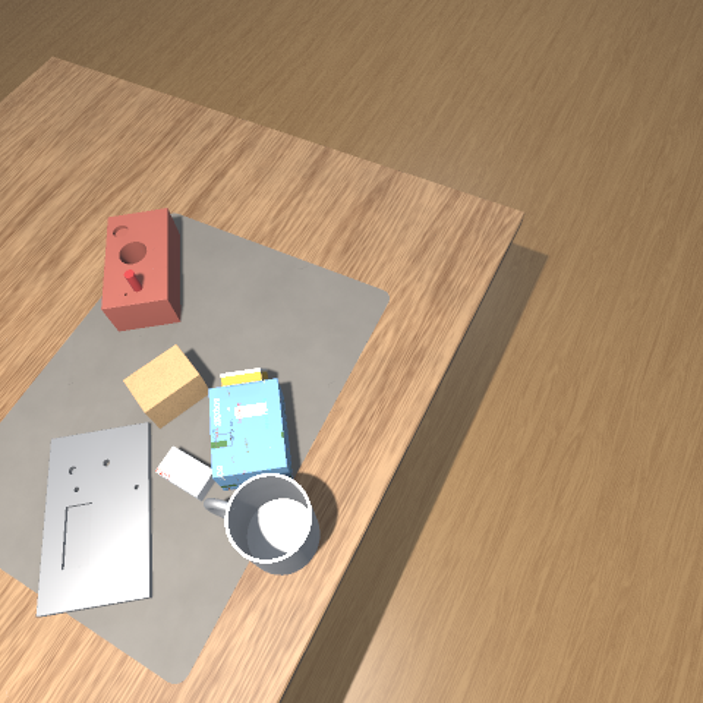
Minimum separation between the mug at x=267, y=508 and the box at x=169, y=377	13.3 cm
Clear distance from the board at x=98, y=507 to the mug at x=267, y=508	8.3 cm
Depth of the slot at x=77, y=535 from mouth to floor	0.5 cm
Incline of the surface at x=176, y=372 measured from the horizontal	0 degrees
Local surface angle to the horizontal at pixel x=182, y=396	89 degrees
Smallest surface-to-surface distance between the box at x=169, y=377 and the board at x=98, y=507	0.6 cm
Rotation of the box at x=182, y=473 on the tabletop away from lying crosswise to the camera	29 degrees
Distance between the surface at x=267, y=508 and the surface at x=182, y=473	10.5 cm
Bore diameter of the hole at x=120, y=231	2.2 cm
